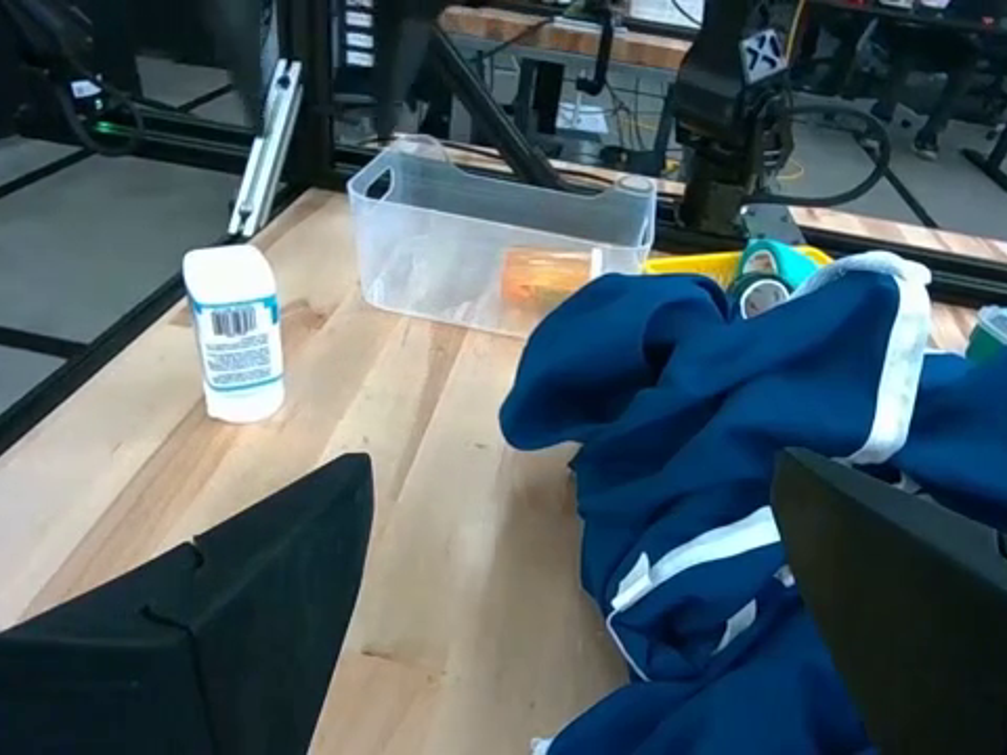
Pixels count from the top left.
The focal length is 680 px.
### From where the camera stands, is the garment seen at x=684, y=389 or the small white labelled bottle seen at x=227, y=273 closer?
That's the garment.

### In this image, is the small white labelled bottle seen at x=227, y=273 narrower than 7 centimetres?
Yes

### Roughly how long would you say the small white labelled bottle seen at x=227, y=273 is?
Estimated 8.9 centimetres.

